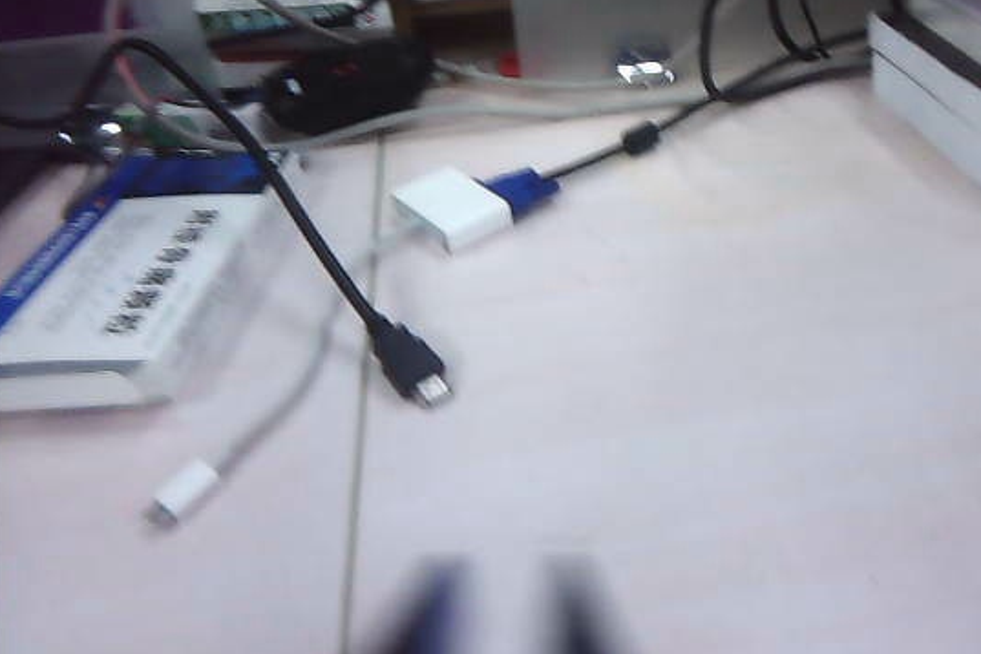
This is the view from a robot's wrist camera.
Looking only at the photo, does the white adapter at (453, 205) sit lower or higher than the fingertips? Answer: higher
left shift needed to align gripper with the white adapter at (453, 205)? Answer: yes
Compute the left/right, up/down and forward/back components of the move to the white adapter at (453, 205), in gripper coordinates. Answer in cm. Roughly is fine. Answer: left by 6, then down by 11, then forward by 32
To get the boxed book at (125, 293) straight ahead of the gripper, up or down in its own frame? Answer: down
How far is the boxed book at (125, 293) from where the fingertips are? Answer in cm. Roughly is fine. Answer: 34
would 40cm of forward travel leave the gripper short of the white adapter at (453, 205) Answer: no
